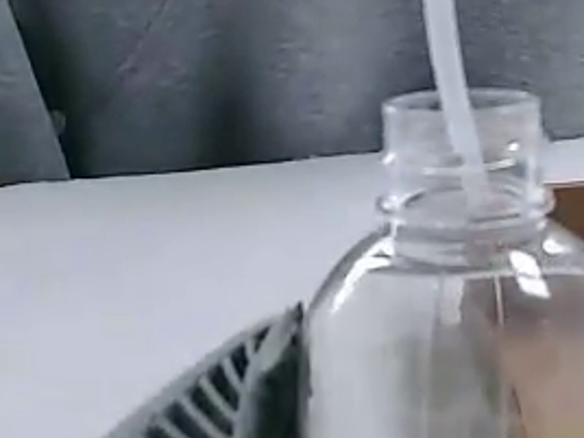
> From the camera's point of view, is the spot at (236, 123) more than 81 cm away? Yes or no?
No.
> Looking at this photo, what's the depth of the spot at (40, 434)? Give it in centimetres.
39 cm.
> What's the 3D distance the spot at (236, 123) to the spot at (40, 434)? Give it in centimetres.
24 cm.
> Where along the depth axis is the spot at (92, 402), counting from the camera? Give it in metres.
0.40 m.
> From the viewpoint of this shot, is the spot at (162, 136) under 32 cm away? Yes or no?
No.
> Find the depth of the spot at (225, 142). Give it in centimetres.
59 cm.
